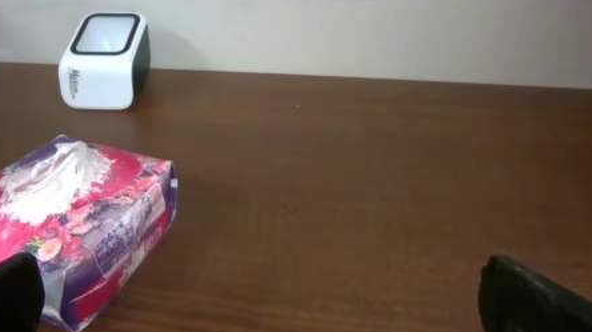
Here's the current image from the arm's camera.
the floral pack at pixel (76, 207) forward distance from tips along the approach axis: 15cm.
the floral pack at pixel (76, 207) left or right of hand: Left.
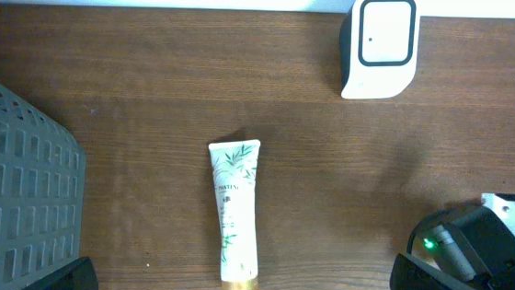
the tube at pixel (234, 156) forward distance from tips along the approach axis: 31cm.
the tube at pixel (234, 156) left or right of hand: Left.
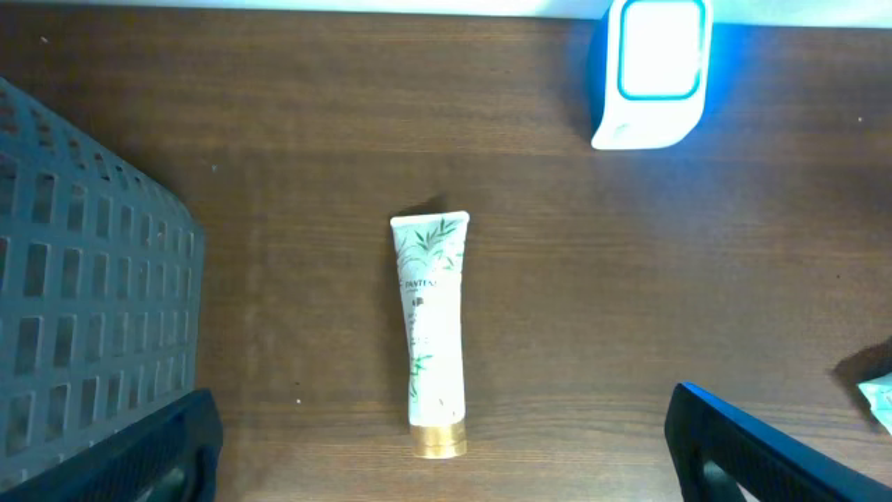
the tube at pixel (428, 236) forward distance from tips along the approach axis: 31cm.
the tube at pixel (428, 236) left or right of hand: Left.
